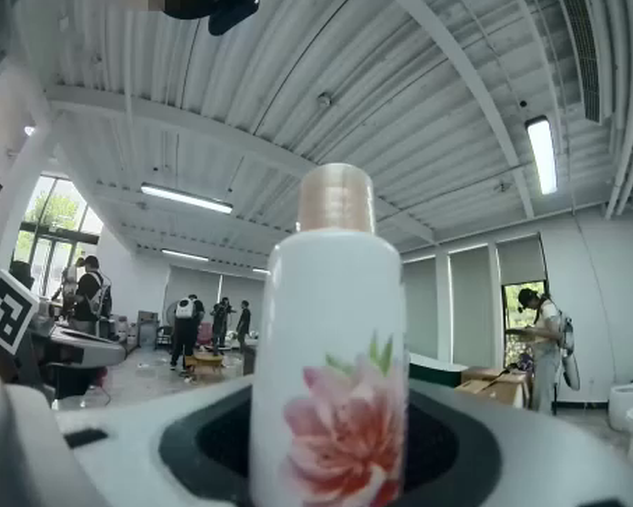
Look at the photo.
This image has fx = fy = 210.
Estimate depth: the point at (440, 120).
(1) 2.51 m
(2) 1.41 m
(2) 1.41 m
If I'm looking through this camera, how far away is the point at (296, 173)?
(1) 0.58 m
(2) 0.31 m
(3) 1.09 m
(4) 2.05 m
(4) 2.05 m
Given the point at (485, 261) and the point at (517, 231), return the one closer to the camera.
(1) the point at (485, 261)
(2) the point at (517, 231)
(2) the point at (517, 231)
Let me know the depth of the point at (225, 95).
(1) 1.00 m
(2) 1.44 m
(2) 1.44 m
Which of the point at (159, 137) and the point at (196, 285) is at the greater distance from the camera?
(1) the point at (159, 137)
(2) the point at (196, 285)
(2) the point at (196, 285)
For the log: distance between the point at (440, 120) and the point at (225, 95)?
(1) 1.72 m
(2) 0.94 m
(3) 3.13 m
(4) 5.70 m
(1) 1.72 m
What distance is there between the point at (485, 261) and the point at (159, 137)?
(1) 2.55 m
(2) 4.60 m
(2) 4.60 m
